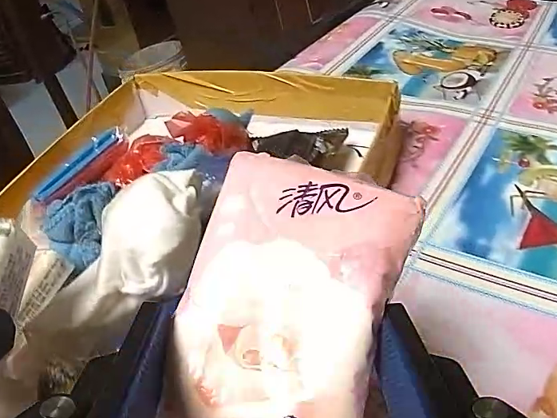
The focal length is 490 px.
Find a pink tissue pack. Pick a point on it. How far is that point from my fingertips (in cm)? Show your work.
Where the fingertips would meet: pixel (272, 319), depth ≈ 12.9 cm
Pink tissue pack: pixel (305, 252), depth ≈ 11.8 cm
Ahead = object depth - fingertip depth = 11.8 - 12.9 = -1.1 cm
Right of the fingertips ≈ 0.8 cm
Down from the fingertips ≈ -2.0 cm
Distance = sqrt(ahead^2 + right^2 + down^2) = sqrt((-1.1)^2 + 0.8^2 + (-2.0)^2) = 2.4 cm
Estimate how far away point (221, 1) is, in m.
1.560
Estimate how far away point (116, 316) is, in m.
0.206
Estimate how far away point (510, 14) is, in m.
0.477
